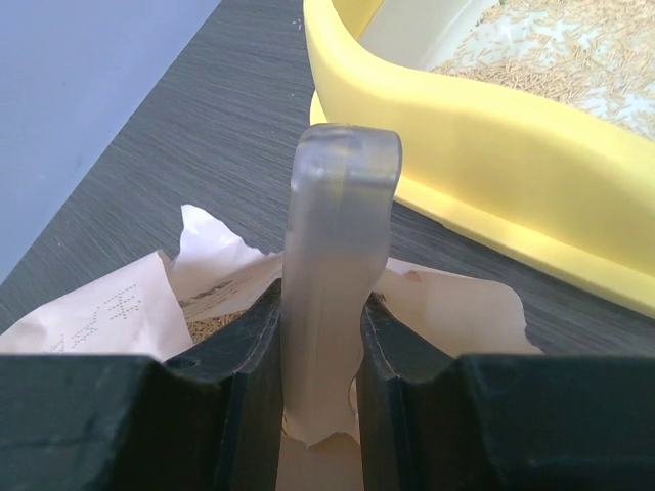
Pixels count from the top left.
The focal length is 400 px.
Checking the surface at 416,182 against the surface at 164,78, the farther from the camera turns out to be the surface at 164,78.
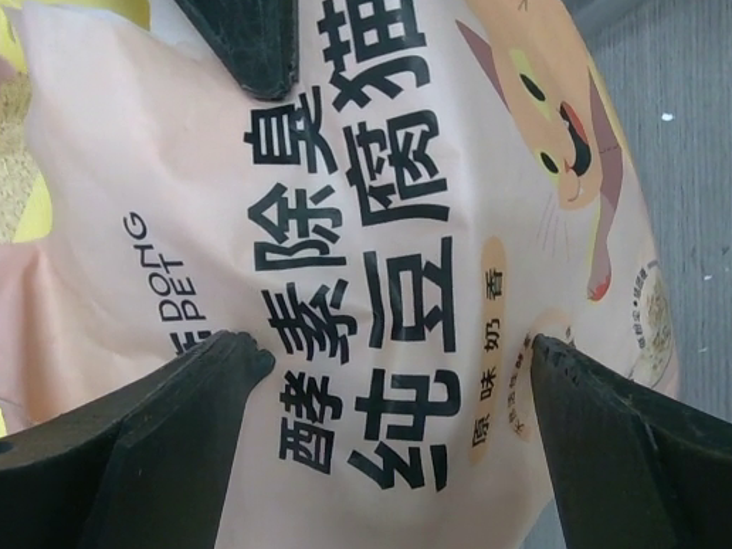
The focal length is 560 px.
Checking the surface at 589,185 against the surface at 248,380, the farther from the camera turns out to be the surface at 589,185.
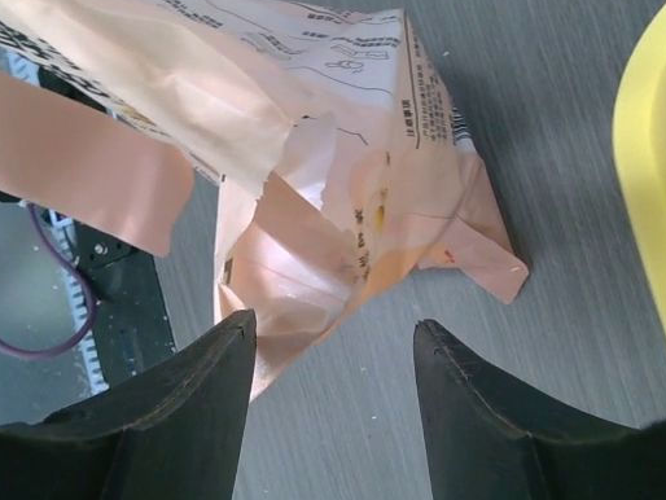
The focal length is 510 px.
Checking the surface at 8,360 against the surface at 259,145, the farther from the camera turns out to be the surface at 8,360.
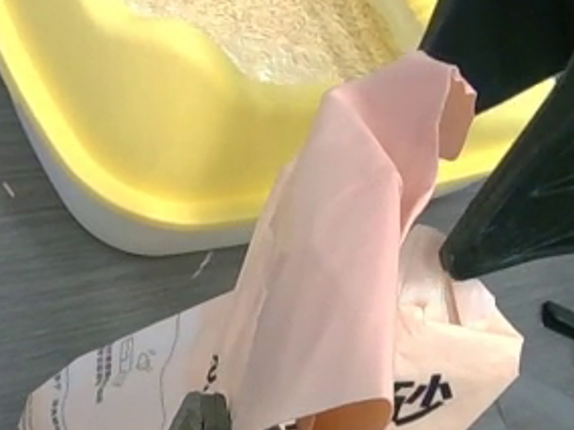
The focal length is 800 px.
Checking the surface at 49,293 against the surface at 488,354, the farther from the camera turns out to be the surface at 49,293.
